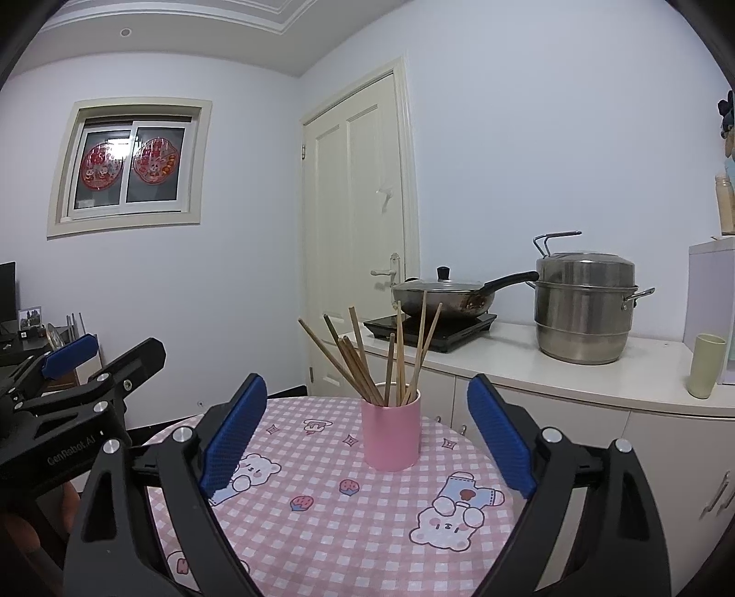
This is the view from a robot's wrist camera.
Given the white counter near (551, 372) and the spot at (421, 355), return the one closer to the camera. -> The spot at (421, 355).
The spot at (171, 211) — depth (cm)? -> Approximately 136.7 centimeters.
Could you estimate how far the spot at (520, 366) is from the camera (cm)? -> Approximately 52.6 centimeters.
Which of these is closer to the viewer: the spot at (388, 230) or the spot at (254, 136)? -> The spot at (388, 230).
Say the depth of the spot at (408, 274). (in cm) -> Approximately 124.3 centimeters.
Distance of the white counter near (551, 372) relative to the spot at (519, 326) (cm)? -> Approximately 42.8 centimeters.
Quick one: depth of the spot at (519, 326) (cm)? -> Approximately 87.0 centimeters.
